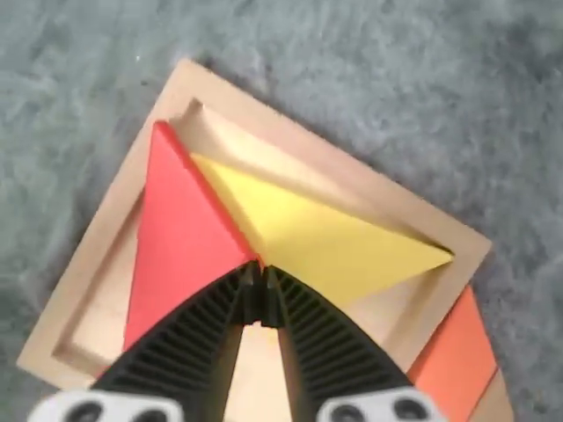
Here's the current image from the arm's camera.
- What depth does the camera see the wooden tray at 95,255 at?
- 139 mm
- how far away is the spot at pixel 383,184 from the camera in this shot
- 134 mm
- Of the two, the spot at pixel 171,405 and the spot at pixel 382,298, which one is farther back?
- the spot at pixel 382,298
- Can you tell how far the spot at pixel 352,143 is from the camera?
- 140 mm
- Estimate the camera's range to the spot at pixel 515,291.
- 150 mm
